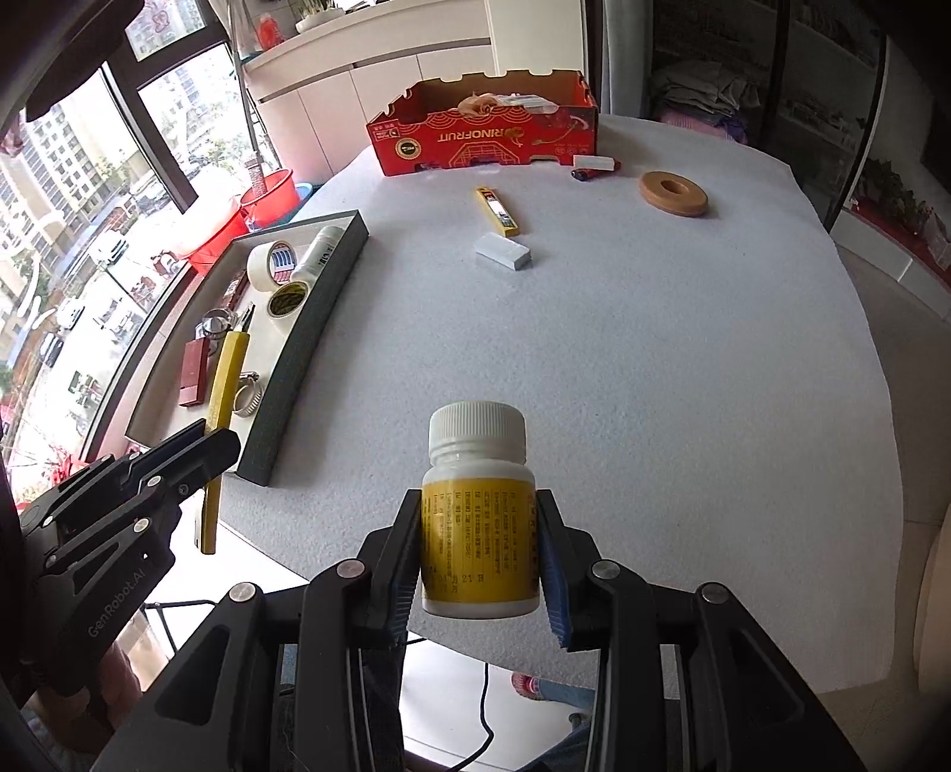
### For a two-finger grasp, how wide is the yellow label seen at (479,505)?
roughly 3.1 cm

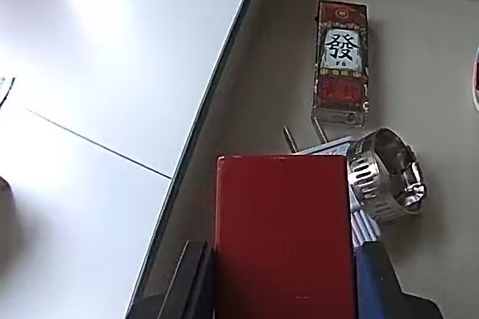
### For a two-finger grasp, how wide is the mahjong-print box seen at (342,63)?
roughly 2.4 cm

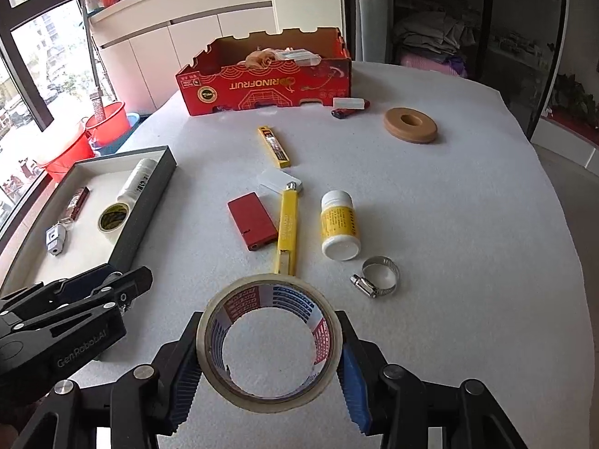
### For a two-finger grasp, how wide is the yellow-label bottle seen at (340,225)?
roughly 3.2 cm

